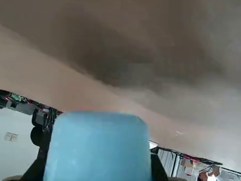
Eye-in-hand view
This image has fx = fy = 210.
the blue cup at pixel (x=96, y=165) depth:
0.098 metres
